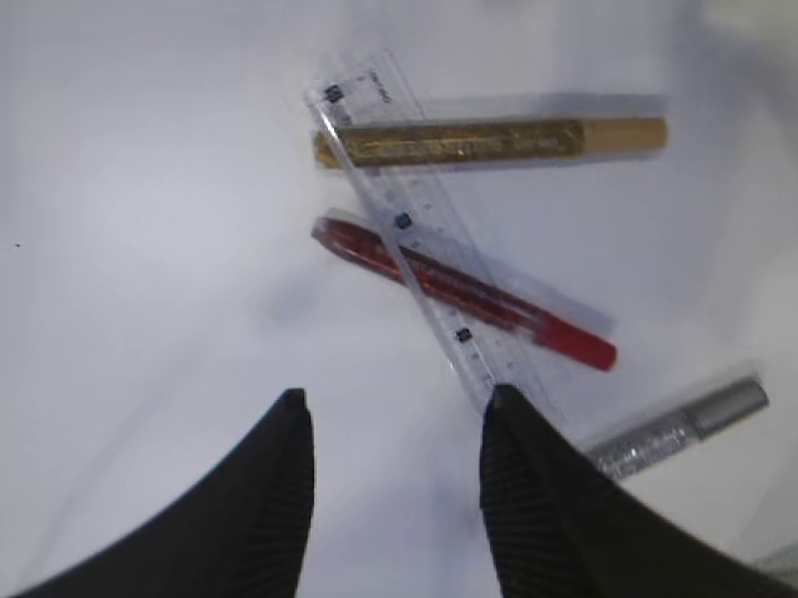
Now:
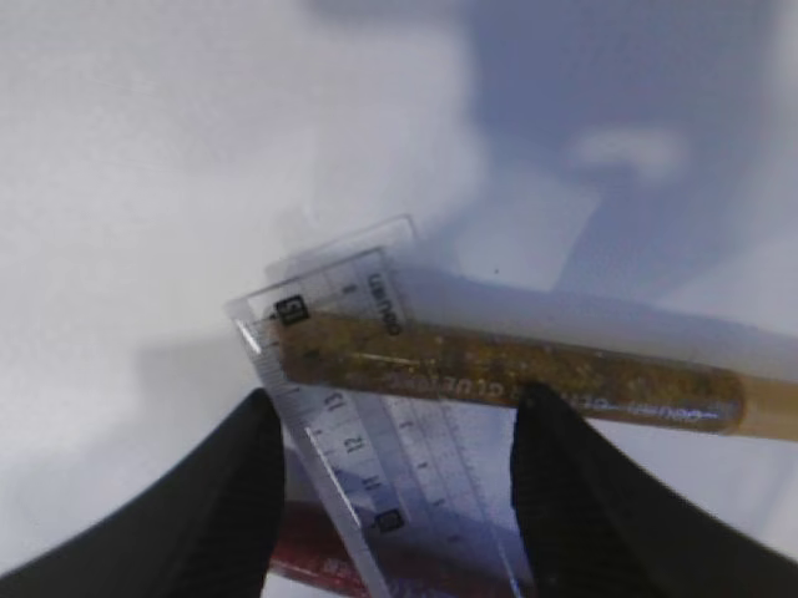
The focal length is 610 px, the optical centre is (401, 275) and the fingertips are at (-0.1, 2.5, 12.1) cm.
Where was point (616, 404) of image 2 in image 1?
[507, 145]
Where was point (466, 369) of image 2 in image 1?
[419, 140]
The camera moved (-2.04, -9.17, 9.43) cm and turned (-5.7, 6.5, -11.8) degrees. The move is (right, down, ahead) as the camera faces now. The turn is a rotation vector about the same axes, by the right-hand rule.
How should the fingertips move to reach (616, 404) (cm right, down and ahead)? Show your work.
Same point in image 1: (507, 145)
Lens distortion: small
With the camera's turn undone = (507, 145) rotated by (5.7, -6.5, 11.8) degrees = (470, 101)
Disparity in y = 101 − 404 = -303 px
Pixels from centre = 101 − 275 = -174 px
Depth = (focal length × move down − pixels from centre × move ahead) ÷ disparity = (610 × (-9.17) − (-174) × 9.43) ÷ (-303) = (-5593.7 − (-1640.82)) ÷ (-303) = -3952.88 ÷ (-303) = 13.0 cm
Right of the camera = (x − centre x) × depth ÷ focal length = (616 − 401) × 13.0 ÷ 610 = 4.6 cm
Down from the camera = (y − centre y) × depth ÷ focal length = (404 − 275) × 13.0 ÷ 610 = 2.7 cm
Offset = (right, down, depth) − fingertips = (4.6, 2.7, 13.0) − (-0.1, 2.5, 12.1) = (4.7, 0.2, 0.9) cm
Is that point where the fingertips would close? maybe
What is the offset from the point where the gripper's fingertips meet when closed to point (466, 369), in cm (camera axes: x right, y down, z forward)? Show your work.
Same point in image 1: (419, 140)
Lens distortion: small
With the camera's turn undone = (419, 140) rotated by (5.7, -6.5, 11.8) degrees = (384, 75)
Disparity in y = 75 − 369 = -294 px
Pixels from centre = 75 − 275 = -200 px
Depth = (focal length × move down − pixels from centre × move ahead) ÷ disparity = (610 × (-9.17) − (-200) × 9.43) ÷ (-294) = (-5593.7 − (-1886)) ÷ (-294) = -3707.7 ÷ (-294) = 12.6 cm
Right of the camera = (x − centre x) × depth ÷ focal length = (466 − 401) × 12.6 ÷ 610 = 1.3 cm
Down from the camera = (y − centre y) × depth ÷ focal length = (369 − 275) × 12.6 ÷ 610 = 1.9 cm
Offset = (right, down, depth) − fingertips = (1.3, 1.9, 12.6) − (-0.1, 2.5, 12.1) = (1.4, -0.6, 0.5) cm
Is that point where the fingertips would close? maybe
